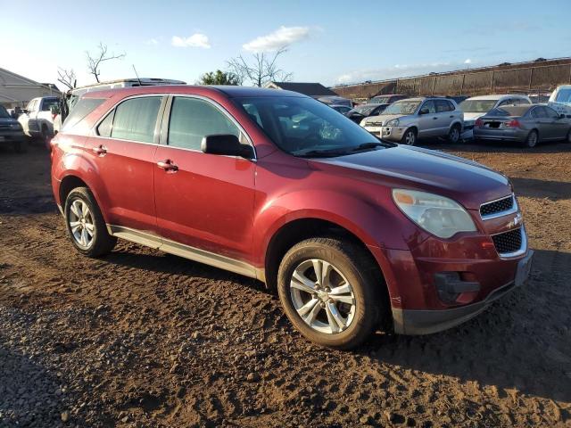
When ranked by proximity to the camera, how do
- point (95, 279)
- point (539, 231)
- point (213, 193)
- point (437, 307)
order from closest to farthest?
point (437, 307) < point (213, 193) < point (95, 279) < point (539, 231)

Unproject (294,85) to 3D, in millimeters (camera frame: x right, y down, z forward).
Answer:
(1115, -15349, 55500)

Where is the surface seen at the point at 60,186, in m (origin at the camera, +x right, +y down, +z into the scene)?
(-2.52, -0.30, 5.21)

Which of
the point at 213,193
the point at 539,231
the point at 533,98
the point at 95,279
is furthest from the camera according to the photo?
the point at 533,98

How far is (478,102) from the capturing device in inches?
727

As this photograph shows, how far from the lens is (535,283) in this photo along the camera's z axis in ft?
13.9

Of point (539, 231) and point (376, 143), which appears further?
point (539, 231)

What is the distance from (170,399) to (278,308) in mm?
1336

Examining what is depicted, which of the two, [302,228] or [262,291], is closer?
[302,228]

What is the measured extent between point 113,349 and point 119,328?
1.01 ft

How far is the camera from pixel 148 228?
4.36m

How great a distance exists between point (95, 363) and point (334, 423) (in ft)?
5.32

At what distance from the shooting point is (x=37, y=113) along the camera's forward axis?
18719 mm

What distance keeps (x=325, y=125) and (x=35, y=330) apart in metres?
2.89

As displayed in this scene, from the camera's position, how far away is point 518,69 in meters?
38.2

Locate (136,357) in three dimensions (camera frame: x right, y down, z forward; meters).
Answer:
(-1.01, 0.97, 3.16)

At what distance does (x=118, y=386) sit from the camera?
9.30ft

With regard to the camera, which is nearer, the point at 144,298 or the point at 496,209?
the point at 496,209

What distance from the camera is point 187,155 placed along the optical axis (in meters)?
3.94

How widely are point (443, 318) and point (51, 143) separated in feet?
15.6

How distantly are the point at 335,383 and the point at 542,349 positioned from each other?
149 centimetres

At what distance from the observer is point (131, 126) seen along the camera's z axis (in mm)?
4559

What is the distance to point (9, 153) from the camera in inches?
667
